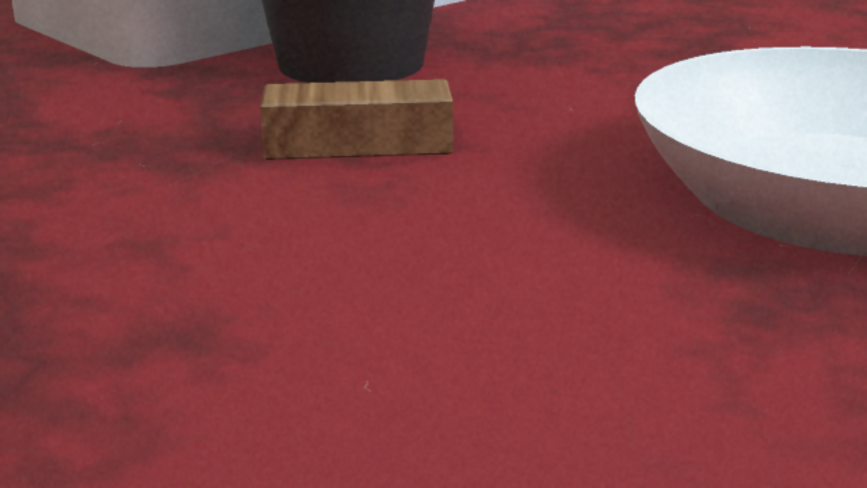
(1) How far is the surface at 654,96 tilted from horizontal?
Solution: 65 degrees
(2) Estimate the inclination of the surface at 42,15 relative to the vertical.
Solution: 0 degrees
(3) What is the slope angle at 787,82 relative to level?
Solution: 56 degrees
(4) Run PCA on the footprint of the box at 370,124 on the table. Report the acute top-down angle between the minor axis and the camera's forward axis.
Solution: 4 degrees
